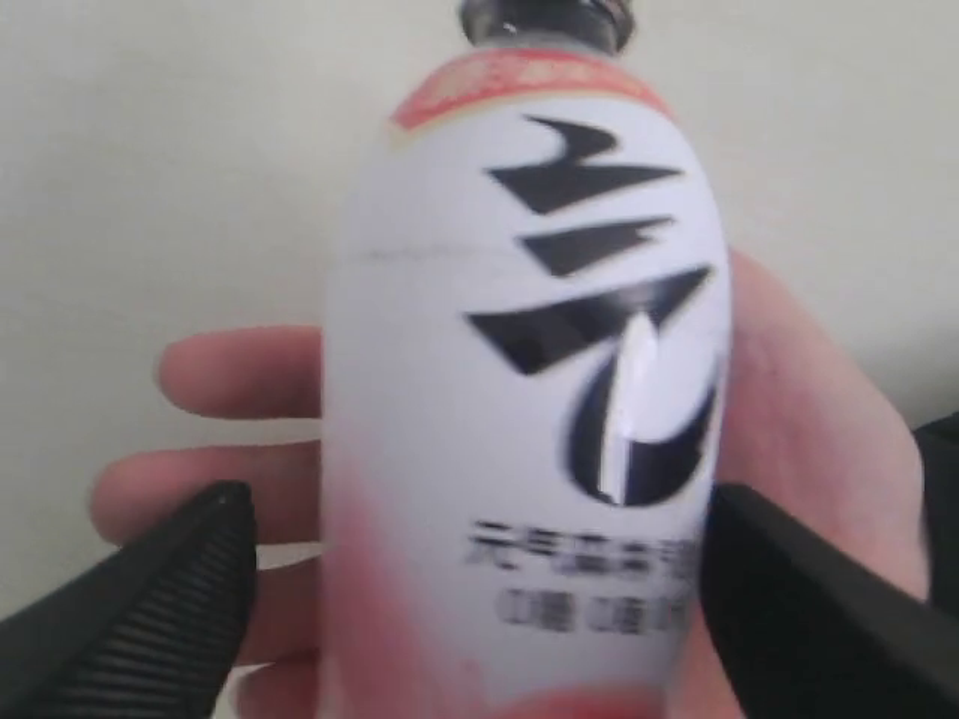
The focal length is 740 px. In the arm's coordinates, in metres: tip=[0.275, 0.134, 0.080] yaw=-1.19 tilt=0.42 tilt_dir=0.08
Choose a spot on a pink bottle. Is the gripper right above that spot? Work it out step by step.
Pink bottle: at (526, 376)
Where the gripper would land: (487, 538)
Gap right in the image ≈ -0.001 m
Gap up in the image ≈ 0.026 m
Image right, in the arm's axes = (cos(yaw), sin(yaw)) = (cos(-1.19), sin(-1.19)) = (0.372, -0.928)
Image up, in the arm's axes = (-sin(yaw), cos(yaw)) = (0.928, 0.372)
Move = gap right × image right + gap up × image up = -0.001 × (0.372, -0.928) + 0.026 × (0.928, 0.372) = (0.024, 0.011) m
New position = tip + move = (0.275, 0.134) + (0.024, 0.011) = (0.299, 0.145) m
Length of the move = √(0.024² + 0.011²) = 0.026 m
Lined up (within 0.02 m)? 0.026 ≥ 0.02, so no
